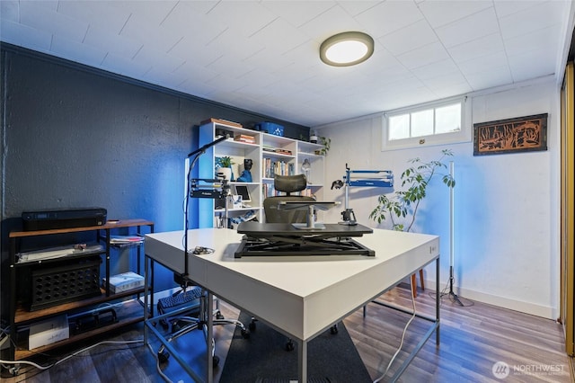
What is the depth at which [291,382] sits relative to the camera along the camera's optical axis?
1503 mm

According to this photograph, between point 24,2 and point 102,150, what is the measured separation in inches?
48.9

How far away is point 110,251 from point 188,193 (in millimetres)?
1712

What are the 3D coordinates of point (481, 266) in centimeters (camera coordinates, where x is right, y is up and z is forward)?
(228, -88, 299)

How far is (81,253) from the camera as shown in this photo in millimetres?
2078

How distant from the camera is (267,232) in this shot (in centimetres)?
127

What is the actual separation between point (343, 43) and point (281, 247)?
161 cm

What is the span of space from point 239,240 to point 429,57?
2241 millimetres

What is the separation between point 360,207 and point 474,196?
1499 mm

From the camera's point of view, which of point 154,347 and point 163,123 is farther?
point 163,123

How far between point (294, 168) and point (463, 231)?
244 cm

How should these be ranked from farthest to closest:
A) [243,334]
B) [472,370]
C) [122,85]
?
[122,85] > [243,334] > [472,370]

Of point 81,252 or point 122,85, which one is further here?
point 122,85

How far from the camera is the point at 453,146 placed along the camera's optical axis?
10.5 ft

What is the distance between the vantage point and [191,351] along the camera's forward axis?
2.00 metres

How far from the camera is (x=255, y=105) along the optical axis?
139 inches

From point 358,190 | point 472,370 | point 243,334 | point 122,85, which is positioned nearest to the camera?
point 472,370

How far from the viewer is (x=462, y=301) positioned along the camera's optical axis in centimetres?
296

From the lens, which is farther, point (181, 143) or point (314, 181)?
point (314, 181)

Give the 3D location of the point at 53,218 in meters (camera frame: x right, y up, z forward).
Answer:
(-1.80, -0.21, 1.96)

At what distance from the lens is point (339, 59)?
7.07 feet

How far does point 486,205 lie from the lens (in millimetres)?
2957

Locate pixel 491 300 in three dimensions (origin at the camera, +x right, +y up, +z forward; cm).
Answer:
(233, -124, 290)
